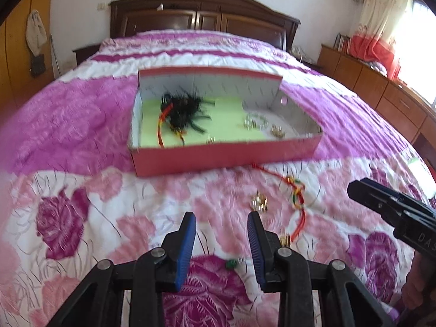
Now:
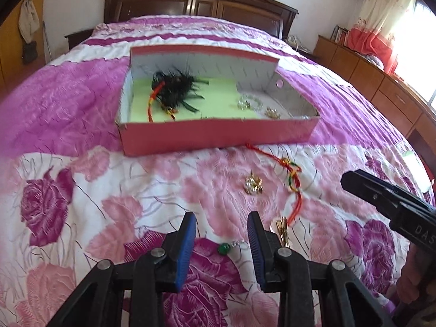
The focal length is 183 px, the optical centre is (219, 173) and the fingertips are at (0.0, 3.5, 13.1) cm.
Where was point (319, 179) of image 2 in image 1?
[323, 195]
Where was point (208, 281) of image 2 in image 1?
[216, 293]
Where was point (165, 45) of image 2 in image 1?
[172, 66]
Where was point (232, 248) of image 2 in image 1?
[239, 263]
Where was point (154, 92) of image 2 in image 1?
[163, 114]
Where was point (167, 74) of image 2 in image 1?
[174, 95]
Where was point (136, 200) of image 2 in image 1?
[149, 220]
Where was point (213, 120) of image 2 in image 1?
[220, 145]
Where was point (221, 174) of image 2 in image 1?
[229, 194]
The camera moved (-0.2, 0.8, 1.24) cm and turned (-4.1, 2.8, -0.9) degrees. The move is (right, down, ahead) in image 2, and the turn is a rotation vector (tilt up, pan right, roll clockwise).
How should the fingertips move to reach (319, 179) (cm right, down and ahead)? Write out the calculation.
Same point in image 1: (323, 195)
Lens distortion: too large to triangulate
Estimated depth: about 21.6 cm
Right of the camera: about 13.3 cm
Down from the camera: about 0.9 cm
From the fingertips = (right, down, depth) - fingertips = (13.3, 0.9, 21.6) - (0.0, 3.5, 13.1) = (13.3, -2.6, 8.5) cm
Between the fingers? no
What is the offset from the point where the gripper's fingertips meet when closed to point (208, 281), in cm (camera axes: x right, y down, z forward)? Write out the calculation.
Same point in image 1: (216, 293)
Lens distortion: too large to triangulate
Estimated depth: about 11.8 cm
Right of the camera: about -0.8 cm
Down from the camera: about 8.0 cm
From the fingertips = (right, down, depth) - fingertips = (-0.8, 8.0, 11.8) - (0.0, 3.5, 13.1) = (-0.8, 4.5, -1.3) cm
Between the fingers? no
